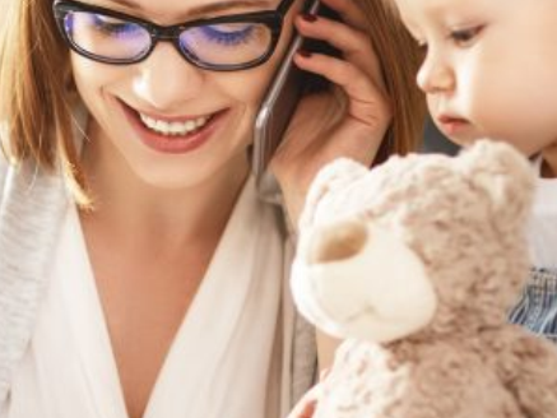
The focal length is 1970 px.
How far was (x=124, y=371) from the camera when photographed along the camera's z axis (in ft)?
5.39

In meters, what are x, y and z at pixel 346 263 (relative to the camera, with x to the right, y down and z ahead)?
(0.03, 0.03, 1.02)

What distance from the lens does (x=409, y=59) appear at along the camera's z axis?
63.2 inches

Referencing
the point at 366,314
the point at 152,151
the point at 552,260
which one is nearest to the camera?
the point at 366,314

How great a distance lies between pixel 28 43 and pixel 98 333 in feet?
0.80

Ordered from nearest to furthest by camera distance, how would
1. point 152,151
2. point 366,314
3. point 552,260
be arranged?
point 366,314 < point 552,260 < point 152,151

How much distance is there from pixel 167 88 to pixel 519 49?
1.18ft

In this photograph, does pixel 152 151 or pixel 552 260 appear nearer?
pixel 552 260

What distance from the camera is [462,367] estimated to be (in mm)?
1052

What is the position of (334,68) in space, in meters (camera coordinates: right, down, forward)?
(0.04, -0.11, 1.56)

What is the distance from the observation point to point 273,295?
1.67 metres

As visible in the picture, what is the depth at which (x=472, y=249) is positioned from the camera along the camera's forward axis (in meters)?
1.05

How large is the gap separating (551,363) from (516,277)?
49 mm

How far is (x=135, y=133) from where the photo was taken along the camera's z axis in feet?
5.01

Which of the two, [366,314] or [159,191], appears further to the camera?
[159,191]

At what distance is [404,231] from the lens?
104 cm

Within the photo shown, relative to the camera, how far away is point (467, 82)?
1.21 metres

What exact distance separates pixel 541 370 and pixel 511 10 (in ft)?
0.78

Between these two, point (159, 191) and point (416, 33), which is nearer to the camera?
point (416, 33)

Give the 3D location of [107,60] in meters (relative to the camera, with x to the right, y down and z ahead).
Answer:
(-0.13, -0.11, 1.49)

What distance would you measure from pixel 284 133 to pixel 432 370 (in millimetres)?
597

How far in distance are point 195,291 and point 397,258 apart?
660 mm

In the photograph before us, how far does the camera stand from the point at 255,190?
65.9 inches
